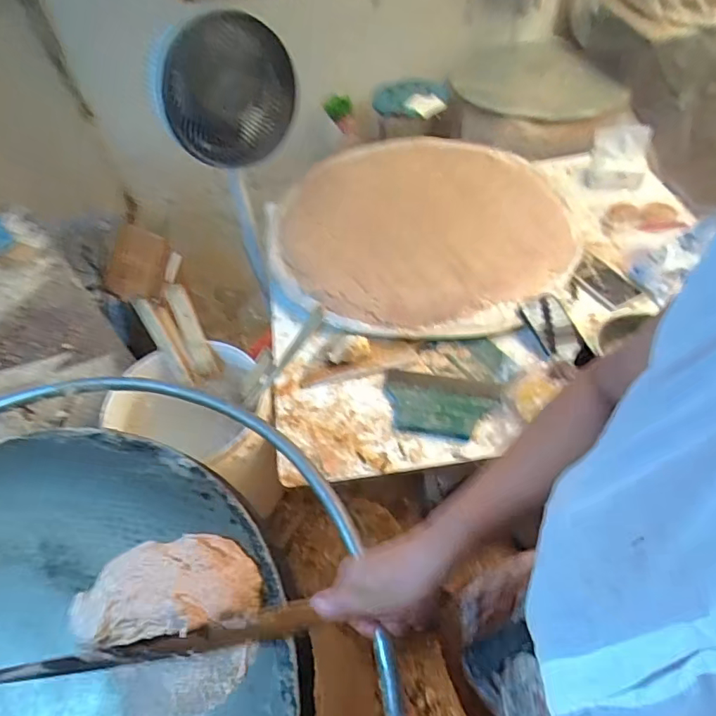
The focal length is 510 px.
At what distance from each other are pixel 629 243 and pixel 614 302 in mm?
177

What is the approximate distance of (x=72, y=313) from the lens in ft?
3.186

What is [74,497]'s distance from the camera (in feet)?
1.933

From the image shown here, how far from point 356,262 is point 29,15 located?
5.450ft

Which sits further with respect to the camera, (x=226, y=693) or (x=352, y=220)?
(x=352, y=220)

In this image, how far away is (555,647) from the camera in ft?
0.924

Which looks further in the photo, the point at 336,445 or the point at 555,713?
the point at 336,445

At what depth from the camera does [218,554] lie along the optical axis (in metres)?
0.505

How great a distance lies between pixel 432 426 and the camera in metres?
0.833

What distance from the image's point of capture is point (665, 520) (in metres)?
0.248

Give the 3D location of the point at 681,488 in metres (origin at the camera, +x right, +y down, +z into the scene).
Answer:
(0.155, 0.062, 0.242)

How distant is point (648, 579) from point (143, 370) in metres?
0.900

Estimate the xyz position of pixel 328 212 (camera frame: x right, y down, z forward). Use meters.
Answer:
(-0.063, -0.316, 1.105)

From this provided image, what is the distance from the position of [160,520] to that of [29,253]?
0.598 metres

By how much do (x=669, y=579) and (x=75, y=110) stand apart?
2.474 meters

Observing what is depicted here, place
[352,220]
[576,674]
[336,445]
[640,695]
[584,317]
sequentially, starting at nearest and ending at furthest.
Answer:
1. [640,695]
2. [576,674]
3. [336,445]
4. [584,317]
5. [352,220]

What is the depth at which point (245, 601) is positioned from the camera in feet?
1.589

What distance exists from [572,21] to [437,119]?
0.743 metres

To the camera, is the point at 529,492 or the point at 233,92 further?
the point at 233,92

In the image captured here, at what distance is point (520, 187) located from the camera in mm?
1149

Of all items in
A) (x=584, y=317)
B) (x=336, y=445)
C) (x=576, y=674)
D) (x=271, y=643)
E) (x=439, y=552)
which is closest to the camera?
(x=576, y=674)

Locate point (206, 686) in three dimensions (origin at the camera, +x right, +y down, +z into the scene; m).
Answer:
(-0.137, 0.297, 0.460)

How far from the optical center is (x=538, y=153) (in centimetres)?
200.3
